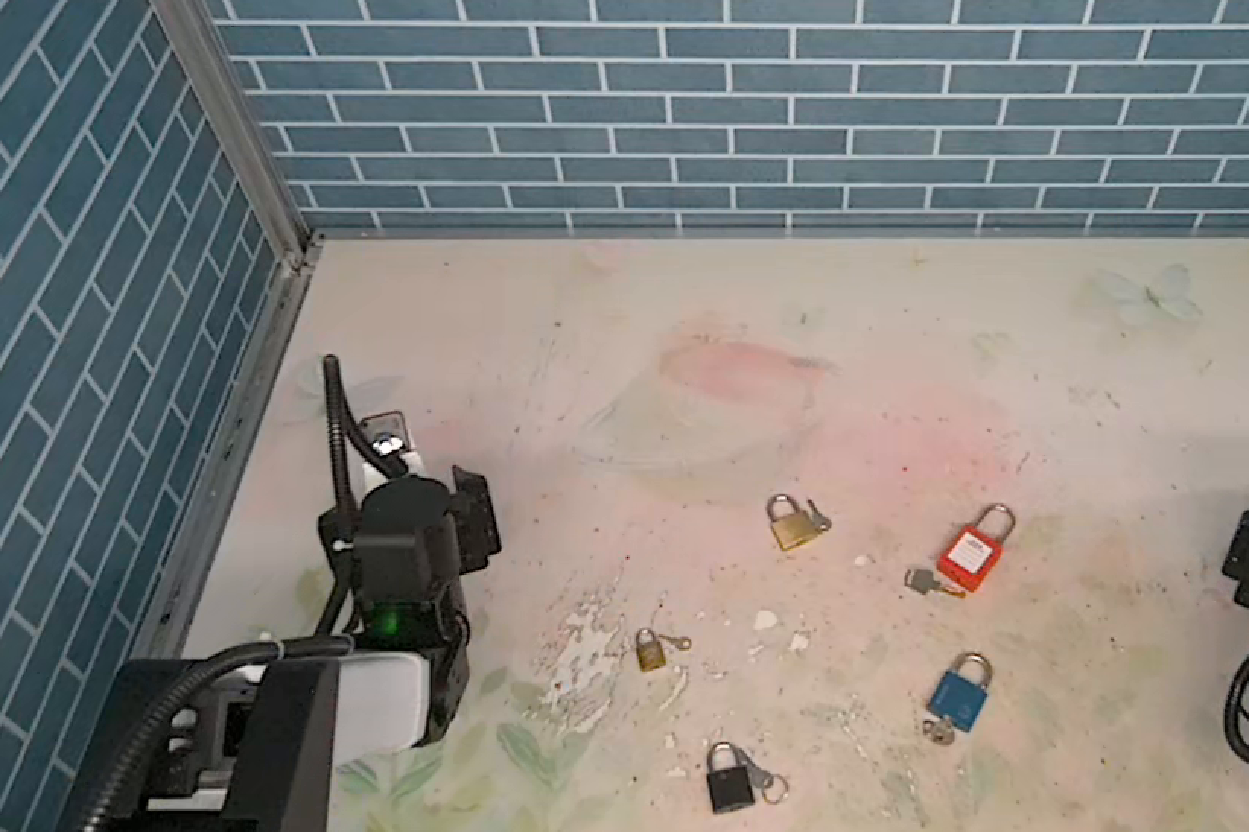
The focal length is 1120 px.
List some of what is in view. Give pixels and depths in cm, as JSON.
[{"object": "black padlock with key", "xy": [734, 782], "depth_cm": 85.5}]
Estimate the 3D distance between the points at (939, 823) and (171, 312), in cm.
81.5
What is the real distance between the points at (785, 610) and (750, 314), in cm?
33.8
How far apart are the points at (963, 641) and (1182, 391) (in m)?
0.362
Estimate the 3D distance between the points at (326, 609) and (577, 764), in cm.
25.1
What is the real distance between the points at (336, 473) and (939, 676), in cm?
49.7
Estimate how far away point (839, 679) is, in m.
0.913
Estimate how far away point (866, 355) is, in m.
1.141
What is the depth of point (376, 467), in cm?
79.8
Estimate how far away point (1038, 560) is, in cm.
98.2
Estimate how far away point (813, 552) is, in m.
0.993
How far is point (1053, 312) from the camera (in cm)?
117.3
